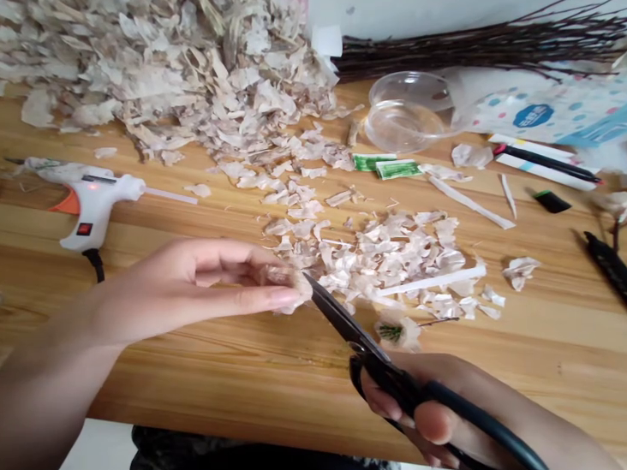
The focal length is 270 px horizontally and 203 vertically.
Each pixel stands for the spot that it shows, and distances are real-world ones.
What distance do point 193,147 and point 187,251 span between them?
22.3cm

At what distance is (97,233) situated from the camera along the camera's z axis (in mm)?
218

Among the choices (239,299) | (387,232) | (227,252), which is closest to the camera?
(239,299)

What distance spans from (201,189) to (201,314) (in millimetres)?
207

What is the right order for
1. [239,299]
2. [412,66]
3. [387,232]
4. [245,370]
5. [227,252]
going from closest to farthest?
1. [239,299]
2. [227,252]
3. [245,370]
4. [387,232]
5. [412,66]

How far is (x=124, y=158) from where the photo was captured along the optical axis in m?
0.27

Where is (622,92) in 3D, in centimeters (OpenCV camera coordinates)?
(30.2, -18.5, 33.4)

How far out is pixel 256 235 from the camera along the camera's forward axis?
26.9cm

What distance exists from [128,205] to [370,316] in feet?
0.91

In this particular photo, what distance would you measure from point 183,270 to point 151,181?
0.20m

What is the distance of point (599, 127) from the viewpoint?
0.38 meters

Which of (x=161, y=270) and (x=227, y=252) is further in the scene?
(x=227, y=252)

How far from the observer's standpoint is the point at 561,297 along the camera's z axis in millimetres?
330

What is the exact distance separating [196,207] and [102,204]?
0.08 meters

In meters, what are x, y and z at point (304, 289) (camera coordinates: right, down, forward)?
(-0.006, 0.038, 0.139)

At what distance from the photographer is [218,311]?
116 millimetres

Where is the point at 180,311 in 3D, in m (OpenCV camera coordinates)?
(-0.061, 0.046, 0.112)

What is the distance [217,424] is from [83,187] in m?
0.29

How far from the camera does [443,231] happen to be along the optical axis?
1.068 feet

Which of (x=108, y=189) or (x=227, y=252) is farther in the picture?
(x=108, y=189)

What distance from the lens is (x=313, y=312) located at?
25.2 centimetres

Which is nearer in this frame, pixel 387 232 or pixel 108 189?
pixel 108 189

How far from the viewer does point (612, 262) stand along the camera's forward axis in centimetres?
35.2
